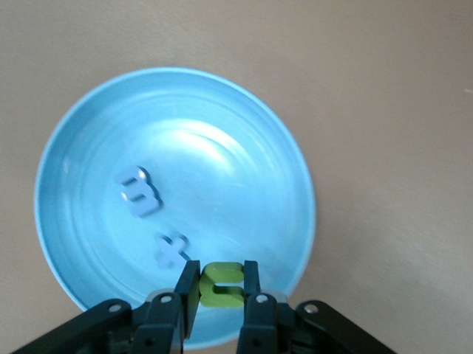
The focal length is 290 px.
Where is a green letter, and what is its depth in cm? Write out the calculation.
Location: (223, 273)
Edges: (222, 262), (222, 307)
Size in the image = 307 - 262 = 45 px
True size ≈ 2.4 cm
Distance = focal length * true size / size in the image = 290 * 2.4 / 45 = 15.5 cm
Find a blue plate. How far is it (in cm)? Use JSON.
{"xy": [89, 133], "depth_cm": 20.6}
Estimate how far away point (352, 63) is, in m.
0.20
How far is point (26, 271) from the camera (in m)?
0.24
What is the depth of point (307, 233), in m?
0.19
